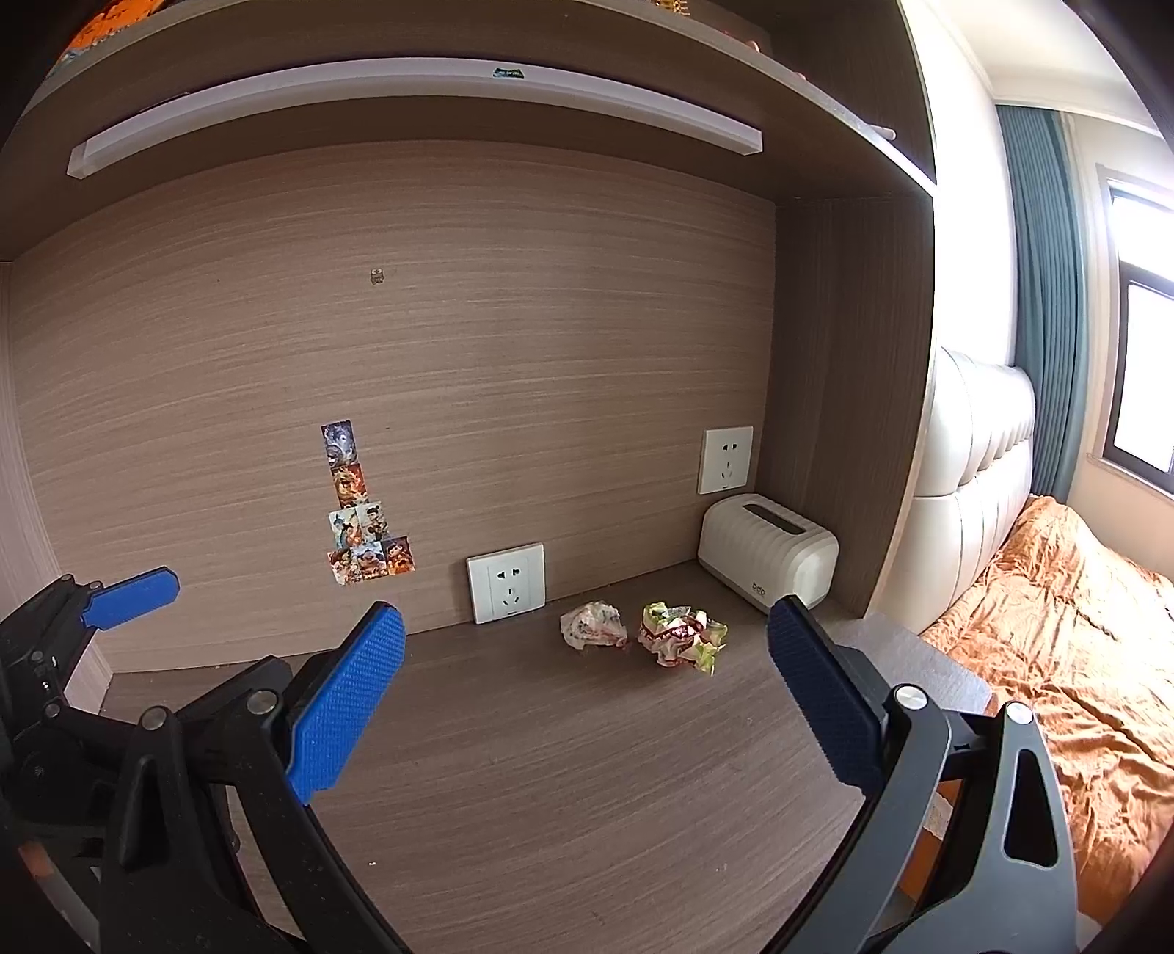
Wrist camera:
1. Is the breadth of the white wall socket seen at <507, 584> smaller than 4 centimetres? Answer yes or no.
No.
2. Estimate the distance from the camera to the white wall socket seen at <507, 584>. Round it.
48 centimetres.
